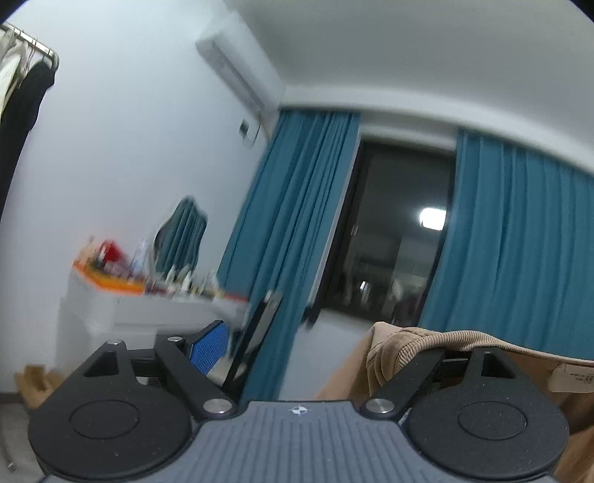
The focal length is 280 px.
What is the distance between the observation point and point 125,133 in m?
1.043

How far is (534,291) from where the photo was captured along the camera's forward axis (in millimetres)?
1284

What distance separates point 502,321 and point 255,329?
1482 millimetres

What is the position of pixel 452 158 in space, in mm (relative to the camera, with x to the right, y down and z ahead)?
(1205, -787, 1847)

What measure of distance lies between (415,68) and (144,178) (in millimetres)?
1829

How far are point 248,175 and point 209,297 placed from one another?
1.016 meters

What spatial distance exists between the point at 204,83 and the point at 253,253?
4.054ft

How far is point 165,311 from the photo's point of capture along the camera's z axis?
3.696 feet

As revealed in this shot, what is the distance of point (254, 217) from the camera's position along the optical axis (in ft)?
6.718

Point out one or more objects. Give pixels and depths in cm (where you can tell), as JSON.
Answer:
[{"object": "pale sewn-in label", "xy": [572, 378]}, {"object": "white dresser", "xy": [147, 312], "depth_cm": 103.0}, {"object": "white air conditioner", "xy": [237, 70], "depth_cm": 149.5}, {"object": "tan corduroy garment", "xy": [418, 344]}, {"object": "mirror", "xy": [182, 234]}, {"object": "rail", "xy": [33, 41]}]

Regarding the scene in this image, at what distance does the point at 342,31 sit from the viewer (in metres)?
1.312

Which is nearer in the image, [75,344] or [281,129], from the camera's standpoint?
[75,344]

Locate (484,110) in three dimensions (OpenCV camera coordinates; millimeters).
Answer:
(1345, -1076, 1463)

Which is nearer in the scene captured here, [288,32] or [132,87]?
[132,87]

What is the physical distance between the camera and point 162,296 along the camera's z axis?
1.160m

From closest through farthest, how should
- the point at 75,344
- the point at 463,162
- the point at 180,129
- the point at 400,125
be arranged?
the point at 75,344, the point at 180,129, the point at 463,162, the point at 400,125

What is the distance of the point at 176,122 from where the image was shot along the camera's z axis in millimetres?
1310

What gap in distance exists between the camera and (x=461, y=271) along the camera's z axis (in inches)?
58.74
